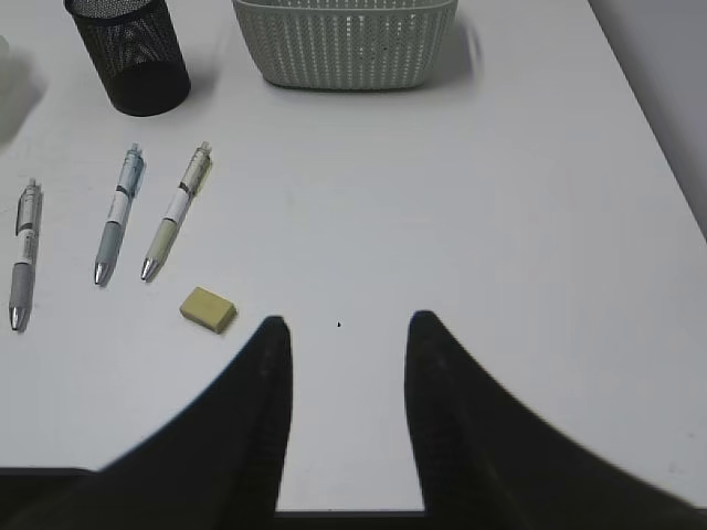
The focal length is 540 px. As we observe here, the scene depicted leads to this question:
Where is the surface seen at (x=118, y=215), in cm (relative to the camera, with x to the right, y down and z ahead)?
(-18.8, -2.3, 43.3)

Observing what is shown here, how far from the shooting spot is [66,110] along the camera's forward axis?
518mm

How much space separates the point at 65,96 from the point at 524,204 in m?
0.442

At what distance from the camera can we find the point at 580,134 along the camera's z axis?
0.488 meters

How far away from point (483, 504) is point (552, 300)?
0.341 m

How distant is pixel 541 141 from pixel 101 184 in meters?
0.382

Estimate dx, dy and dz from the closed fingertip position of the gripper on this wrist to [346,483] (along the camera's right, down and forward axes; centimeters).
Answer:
(-0.4, 11.2, 19.2)

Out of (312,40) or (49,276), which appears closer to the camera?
(49,276)

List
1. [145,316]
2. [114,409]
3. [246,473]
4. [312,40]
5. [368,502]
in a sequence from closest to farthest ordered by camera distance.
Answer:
[246,473]
[368,502]
[114,409]
[145,316]
[312,40]

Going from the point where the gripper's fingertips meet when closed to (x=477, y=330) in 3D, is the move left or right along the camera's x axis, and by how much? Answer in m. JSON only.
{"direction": "right", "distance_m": 0.084}

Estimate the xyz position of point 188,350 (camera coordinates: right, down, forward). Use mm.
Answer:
(-112, 71, 365)

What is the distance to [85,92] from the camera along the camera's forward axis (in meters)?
0.535

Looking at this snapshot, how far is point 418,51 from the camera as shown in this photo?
48.6cm

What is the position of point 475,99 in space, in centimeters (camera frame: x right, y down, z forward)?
(11.4, -13.8, 52.0)

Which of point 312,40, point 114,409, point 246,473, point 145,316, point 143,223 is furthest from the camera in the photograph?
point 312,40

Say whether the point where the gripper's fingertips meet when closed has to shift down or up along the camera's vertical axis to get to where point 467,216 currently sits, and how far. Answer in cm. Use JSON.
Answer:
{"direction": "up", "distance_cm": 4.7}

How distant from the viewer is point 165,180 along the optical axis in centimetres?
46.2

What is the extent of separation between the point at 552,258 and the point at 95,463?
0.333 metres

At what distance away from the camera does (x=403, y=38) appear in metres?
0.473

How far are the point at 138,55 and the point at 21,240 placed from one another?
0.182 m

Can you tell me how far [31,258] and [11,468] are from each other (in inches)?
6.16

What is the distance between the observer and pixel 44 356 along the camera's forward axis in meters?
0.365

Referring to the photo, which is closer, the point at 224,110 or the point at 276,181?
the point at 276,181

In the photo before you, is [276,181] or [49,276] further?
[276,181]

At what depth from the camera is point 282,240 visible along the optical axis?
420 millimetres

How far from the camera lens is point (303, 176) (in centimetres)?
46.3

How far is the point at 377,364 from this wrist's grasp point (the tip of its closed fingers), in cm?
24.1
